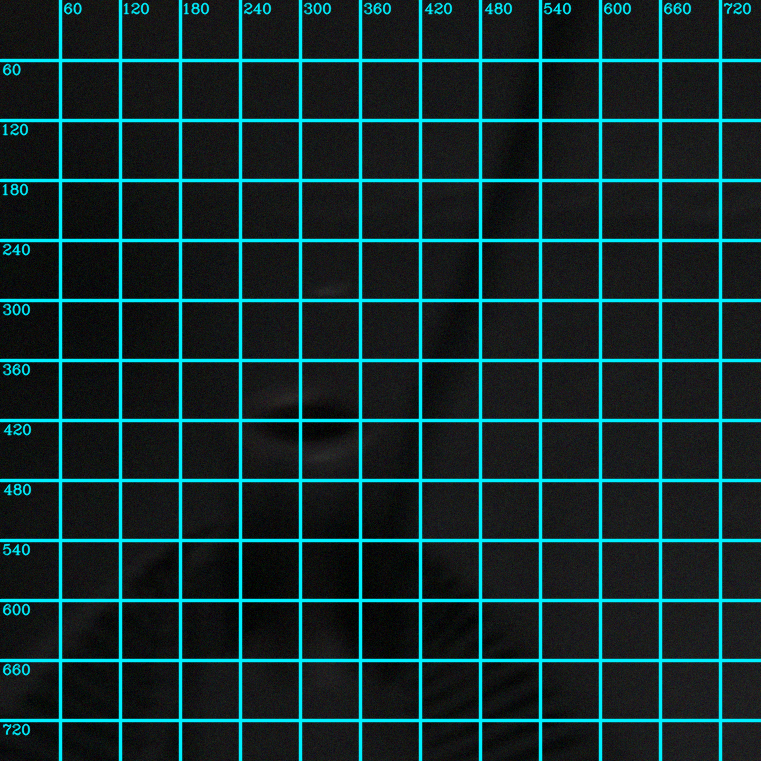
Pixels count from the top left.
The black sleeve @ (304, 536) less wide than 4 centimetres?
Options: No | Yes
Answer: Yes
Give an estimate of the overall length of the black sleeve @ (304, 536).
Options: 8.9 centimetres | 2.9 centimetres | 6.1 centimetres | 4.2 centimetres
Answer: 4.2 centimetres
